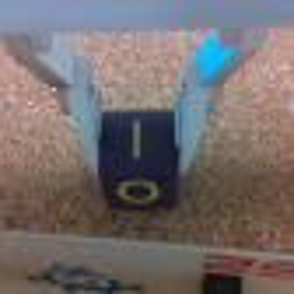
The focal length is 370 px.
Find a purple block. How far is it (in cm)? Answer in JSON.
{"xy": [138, 162], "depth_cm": 17.6}
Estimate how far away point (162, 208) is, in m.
0.186
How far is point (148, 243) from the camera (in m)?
0.180
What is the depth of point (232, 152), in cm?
20.4
